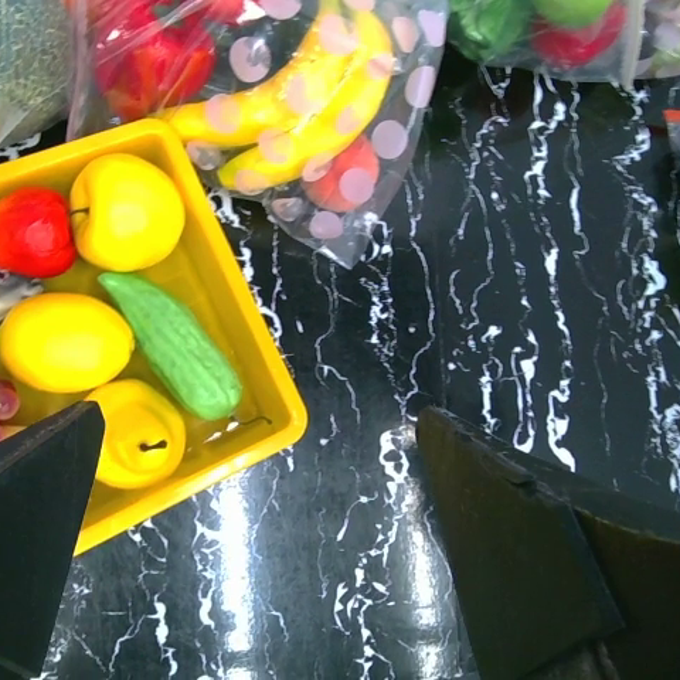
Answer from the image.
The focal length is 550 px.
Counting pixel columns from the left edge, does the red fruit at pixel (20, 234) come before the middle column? yes
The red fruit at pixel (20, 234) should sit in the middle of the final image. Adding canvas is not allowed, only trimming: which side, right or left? right
